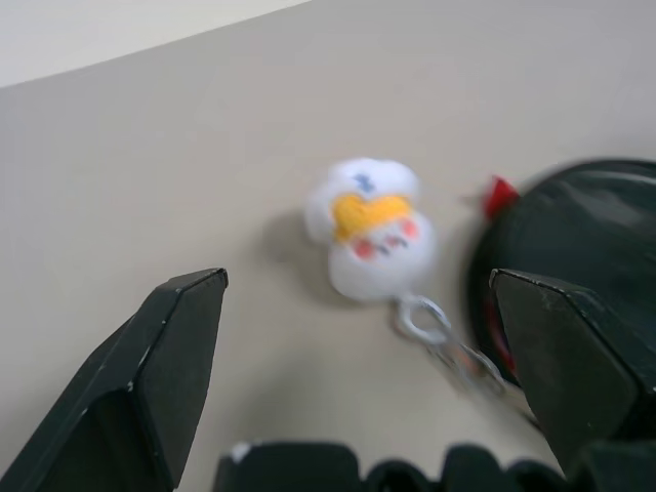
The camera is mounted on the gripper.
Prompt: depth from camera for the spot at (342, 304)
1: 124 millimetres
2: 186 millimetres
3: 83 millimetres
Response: 2

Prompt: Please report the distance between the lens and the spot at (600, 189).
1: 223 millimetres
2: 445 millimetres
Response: 1

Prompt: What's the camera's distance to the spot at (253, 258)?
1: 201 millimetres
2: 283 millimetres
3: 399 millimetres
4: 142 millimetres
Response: 1

